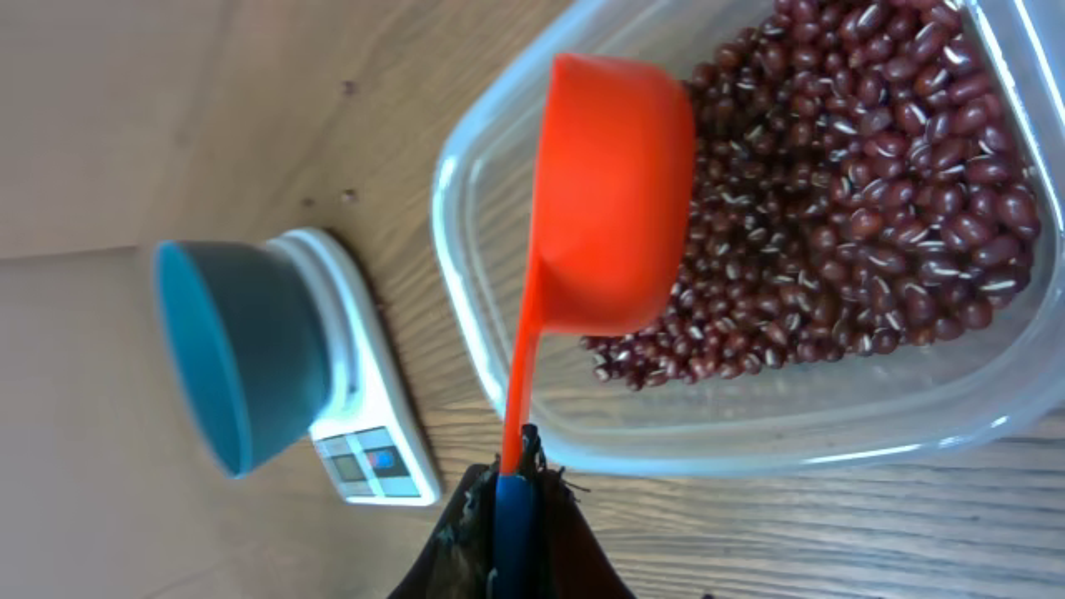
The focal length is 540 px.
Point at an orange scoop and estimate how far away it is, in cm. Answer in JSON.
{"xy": [616, 163], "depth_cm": 9.9}
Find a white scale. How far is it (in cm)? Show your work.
Pixel: (363, 430)
Edge pixels: (292, 230), (390, 503)
Size in pixels = sqrt((390 - 292)^2 + (503 - 230)^2) = 290 px
Real size ≈ 21.4 cm
Depth = focal length * real size / size in pixels = 540 * 21.4 / 290 = 39.8 cm
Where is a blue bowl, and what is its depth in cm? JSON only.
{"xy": [242, 325], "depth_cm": 31.0}
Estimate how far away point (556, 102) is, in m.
0.102
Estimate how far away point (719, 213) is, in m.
0.158
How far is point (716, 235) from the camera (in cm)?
16.0
